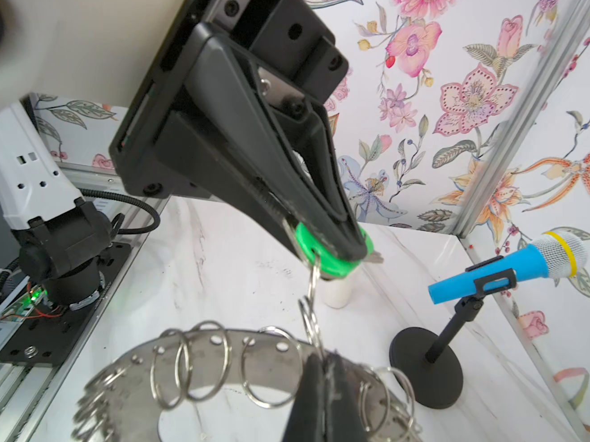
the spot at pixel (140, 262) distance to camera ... 549mm.
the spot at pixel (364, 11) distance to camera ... 526mm.
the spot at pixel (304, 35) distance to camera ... 122mm.
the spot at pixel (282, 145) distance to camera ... 98mm.
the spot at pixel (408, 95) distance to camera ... 608mm.
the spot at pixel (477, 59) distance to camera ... 557mm.
